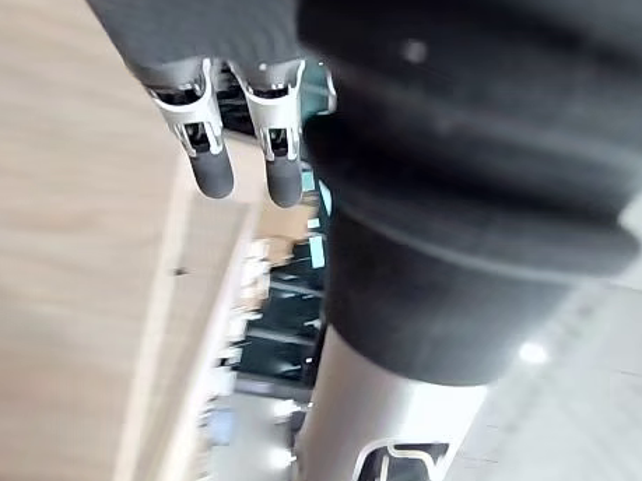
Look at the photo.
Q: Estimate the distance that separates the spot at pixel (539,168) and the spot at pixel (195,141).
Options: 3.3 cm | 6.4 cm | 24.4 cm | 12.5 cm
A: 12.5 cm
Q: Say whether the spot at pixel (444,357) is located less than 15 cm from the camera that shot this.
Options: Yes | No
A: Yes
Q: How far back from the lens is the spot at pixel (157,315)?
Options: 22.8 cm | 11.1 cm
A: 22.8 cm
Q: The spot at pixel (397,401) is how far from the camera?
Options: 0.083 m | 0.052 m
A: 0.083 m
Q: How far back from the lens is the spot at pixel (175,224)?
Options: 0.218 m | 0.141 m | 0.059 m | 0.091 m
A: 0.218 m
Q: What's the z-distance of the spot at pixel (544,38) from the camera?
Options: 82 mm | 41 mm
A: 41 mm
